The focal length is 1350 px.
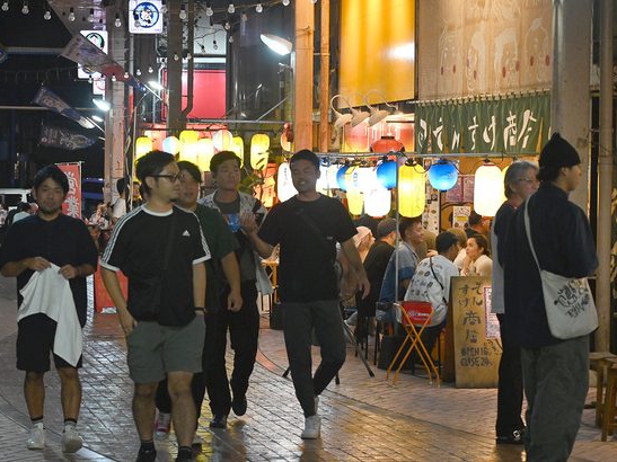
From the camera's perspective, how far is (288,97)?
103 ft

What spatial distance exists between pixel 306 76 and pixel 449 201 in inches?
112

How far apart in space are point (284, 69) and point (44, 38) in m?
26.8

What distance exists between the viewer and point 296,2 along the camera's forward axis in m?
19.6

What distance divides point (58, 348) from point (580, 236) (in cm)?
405

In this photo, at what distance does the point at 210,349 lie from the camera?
34.0 ft

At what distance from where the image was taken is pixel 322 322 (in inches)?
414

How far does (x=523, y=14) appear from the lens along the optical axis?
16.8m

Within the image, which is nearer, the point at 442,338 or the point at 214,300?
the point at 214,300

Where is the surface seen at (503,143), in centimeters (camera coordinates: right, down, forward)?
(246, -110, 1697)

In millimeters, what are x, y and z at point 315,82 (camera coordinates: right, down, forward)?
(134, -2943, 26687)

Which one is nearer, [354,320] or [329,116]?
[354,320]

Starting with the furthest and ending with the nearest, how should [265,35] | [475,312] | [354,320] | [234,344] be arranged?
[265,35]
[354,320]
[475,312]
[234,344]

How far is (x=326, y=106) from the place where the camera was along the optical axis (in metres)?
21.7

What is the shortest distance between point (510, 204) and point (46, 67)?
6973 cm

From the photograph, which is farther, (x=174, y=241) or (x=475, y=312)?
(x=475, y=312)

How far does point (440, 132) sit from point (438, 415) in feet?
26.2

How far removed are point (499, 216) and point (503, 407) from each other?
1.51m

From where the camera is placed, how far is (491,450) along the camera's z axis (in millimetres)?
10227

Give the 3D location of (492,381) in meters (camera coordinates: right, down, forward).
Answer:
(1.87, 1.53, 13.70)

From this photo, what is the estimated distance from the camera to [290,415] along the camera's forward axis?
11.8 meters

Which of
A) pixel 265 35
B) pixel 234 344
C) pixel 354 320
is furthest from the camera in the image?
pixel 265 35

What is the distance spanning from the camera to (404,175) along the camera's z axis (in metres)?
17.2
